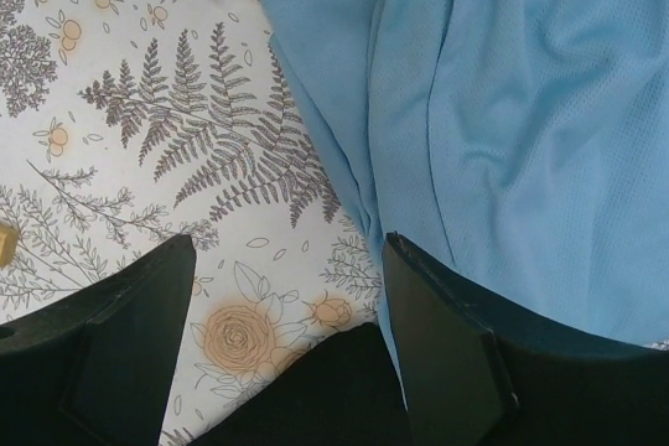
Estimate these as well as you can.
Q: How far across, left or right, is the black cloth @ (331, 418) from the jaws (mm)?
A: It comes to 22 mm right.
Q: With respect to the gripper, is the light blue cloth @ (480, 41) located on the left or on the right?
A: Right, I think.
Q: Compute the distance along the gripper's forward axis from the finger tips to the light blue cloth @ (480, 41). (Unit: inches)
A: Around 3.8 in forward.
